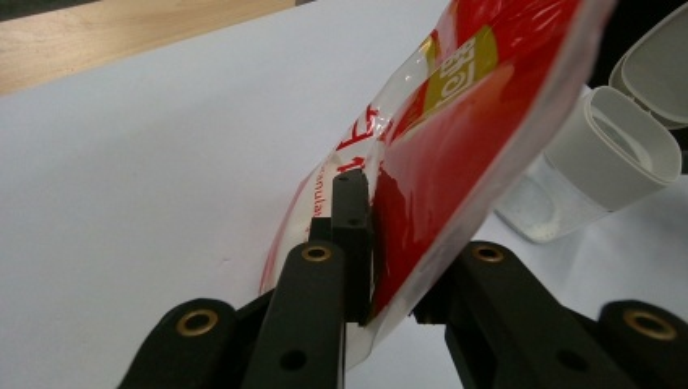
Query: How far does the camera sit from the jar seen at 602,154? Measure in cm. Round it. Spell it out.
Result: twenty-two centimetres
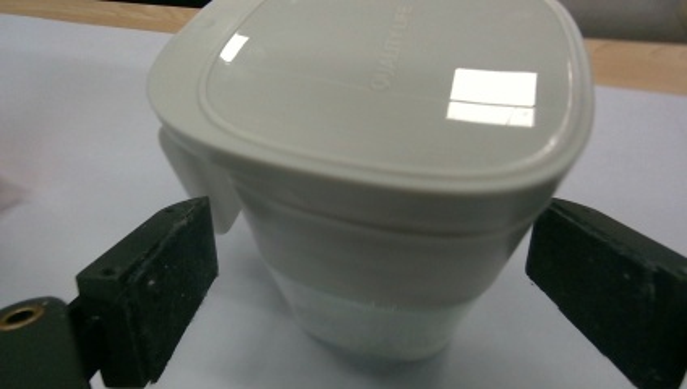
Query: How far does the camera sit from the spot at pixel 133,214? Measure in cm. Round it. Spell it out.
Result: twenty centimetres
